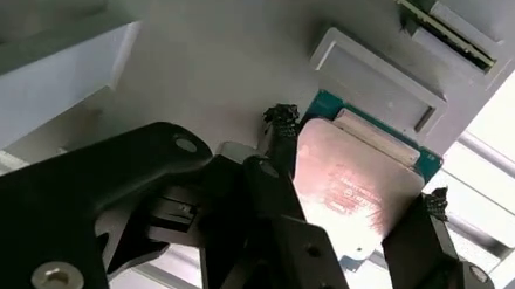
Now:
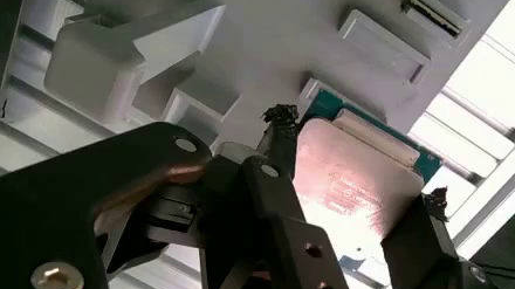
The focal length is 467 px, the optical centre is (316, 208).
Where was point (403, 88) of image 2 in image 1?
hidden
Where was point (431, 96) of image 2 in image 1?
[445, 146]
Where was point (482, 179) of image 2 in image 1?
[509, 249]
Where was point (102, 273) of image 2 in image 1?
on the gripper
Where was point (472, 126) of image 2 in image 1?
[498, 184]
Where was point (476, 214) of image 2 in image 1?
out of view
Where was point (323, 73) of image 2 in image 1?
hidden
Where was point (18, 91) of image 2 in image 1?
out of view
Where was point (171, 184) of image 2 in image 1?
on the gripper
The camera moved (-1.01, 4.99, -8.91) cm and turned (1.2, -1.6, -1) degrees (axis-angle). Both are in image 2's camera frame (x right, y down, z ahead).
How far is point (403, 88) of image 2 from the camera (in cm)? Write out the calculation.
In image 1: hidden, so can't triangulate
Depth by eye ≈ 29.7 cm
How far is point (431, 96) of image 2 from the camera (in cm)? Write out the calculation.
In image 1: (445, 146)
Lens distortion: small
Corrected for the turn = (445, 146) rotated by (-1.2, 1.6, 1) degrees = (460, 158)
Disparity in y = 158 − 96 = 62 px
Pixels from centre = 158 − 208 = -50 px
Depth = (focal length × move down − pixels from centre × move ahead) / disparity = (467 × 4.99 − (-50) × (-8.91)) / 62 = (2330.33 − 445.5) / 62 = 1884.83 / 62 = 30.4 cm
